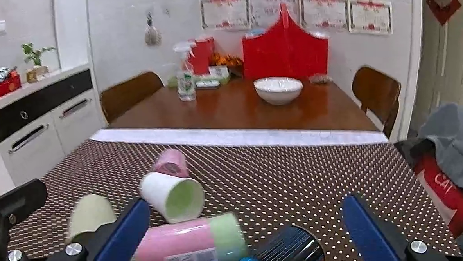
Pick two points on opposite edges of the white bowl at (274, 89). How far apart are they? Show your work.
Actual size ≈ 15.0 cm
Edge pixels: (256, 91), (300, 91)
Size in pixels = 300 - 256 = 44 px
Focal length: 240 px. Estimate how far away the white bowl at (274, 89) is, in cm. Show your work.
Depth = focal length × actual size / size in pixels = 240 × 15.0 / 44 = 81.8 cm
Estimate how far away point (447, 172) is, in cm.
48.2
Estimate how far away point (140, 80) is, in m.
1.068
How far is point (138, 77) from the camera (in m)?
1.075
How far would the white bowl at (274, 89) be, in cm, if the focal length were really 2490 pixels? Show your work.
Depth = focal length × actual size / size in pixels = 2490 × 15.0 / 44 = 848.9 cm
